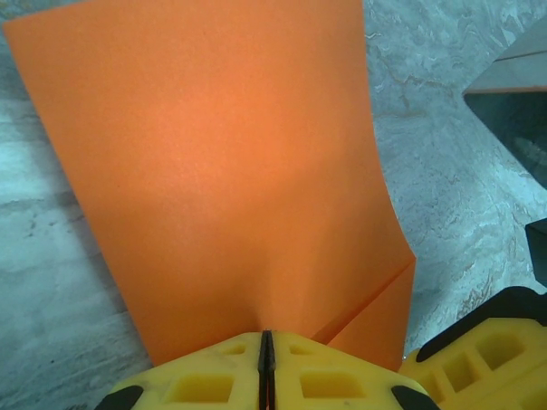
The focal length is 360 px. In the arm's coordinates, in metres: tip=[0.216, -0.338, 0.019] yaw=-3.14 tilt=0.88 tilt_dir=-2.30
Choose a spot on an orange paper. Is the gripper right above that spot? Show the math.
Orange paper: at (207, 124)
Spot straight below the gripper: (250, 347)
Gap right in the image: about -0.018 m
Gap up in the image: about 0.060 m
Image right, in the arm's axes = (cos(yaw), sin(yaw)) = (cos(-3.14), sin(-3.14)) = (-1.000, -0.002)
Image up, in the arm's axes = (-sin(yaw), cos(yaw)) = (0.002, -1.000)
Move = gap right * image right + gap up * image up = -0.018 * (-1.000, -0.002) + 0.060 * (0.002, -1.000) = (0.018, -0.060) m
New position = tip + move = (0.216, -0.338) + (0.018, -0.060) = (0.234, -0.398) m
Distance to move = sqrt(0.018^2 + (-0.060)^2) = 0.063 m
Lined up (within 0.02 m)? 0.063 >= 0.02, so no
